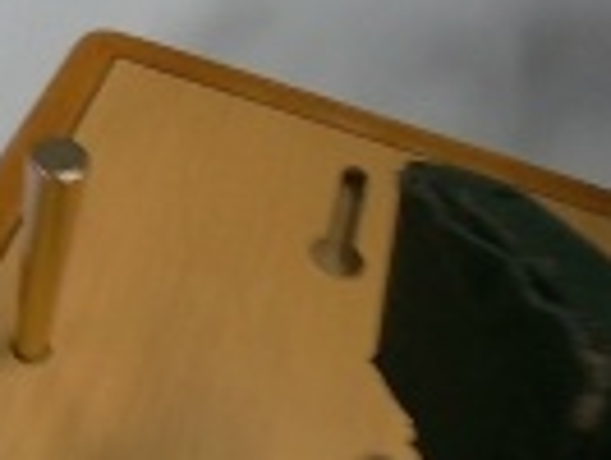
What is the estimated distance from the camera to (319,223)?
0.186m

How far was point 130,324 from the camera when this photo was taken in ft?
0.517

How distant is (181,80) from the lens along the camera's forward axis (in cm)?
20.4

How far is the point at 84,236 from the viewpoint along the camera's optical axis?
167mm

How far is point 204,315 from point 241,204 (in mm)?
27

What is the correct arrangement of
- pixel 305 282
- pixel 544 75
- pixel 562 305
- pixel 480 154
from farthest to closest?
1. pixel 544 75
2. pixel 480 154
3. pixel 305 282
4. pixel 562 305

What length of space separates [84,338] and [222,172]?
0.157 feet

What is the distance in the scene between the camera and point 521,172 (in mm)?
215

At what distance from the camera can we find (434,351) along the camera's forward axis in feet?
0.310

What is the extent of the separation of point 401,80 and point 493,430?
18.3 centimetres

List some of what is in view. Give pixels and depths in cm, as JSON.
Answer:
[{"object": "wooden board", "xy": [181, 411], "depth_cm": 14.9}]

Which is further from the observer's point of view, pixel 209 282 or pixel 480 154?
pixel 480 154

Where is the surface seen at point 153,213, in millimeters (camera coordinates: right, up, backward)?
(-27, 3, -176)

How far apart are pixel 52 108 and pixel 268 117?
0.043 meters

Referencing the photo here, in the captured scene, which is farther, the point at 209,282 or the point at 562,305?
the point at 209,282

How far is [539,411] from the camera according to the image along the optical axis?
0.262ft

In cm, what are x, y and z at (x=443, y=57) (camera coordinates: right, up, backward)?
(3.4, 4.4, -27.2)

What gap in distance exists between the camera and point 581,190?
212 mm
